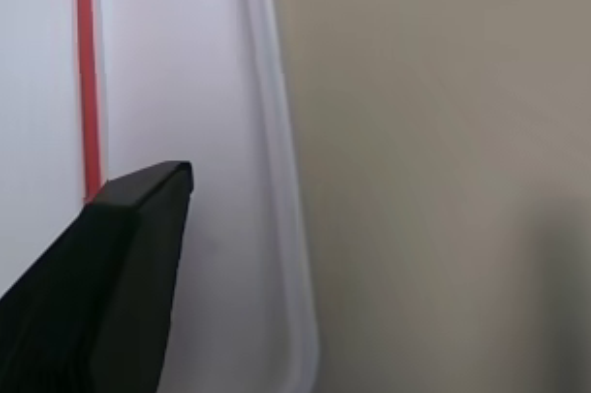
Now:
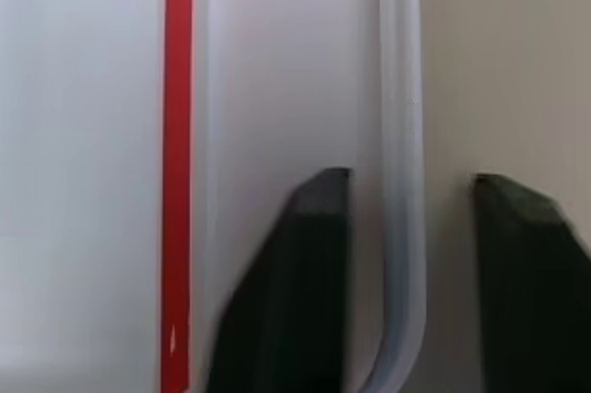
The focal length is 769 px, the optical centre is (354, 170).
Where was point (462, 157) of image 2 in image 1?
out of view
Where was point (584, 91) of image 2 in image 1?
out of view
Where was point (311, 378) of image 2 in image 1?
on the gripper
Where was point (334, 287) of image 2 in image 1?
on the gripper
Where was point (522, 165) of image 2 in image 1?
out of view
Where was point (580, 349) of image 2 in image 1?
on the gripper
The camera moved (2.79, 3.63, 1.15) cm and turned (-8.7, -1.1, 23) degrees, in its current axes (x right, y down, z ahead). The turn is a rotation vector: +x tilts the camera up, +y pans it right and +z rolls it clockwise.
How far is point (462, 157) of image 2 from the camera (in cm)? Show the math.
In image 1: out of view, so can't triangulate
Depth by eye ≈ 12.4 cm
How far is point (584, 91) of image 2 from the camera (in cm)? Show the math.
In image 1: out of view, so can't triangulate
Depth by eye ≈ 12.3 cm
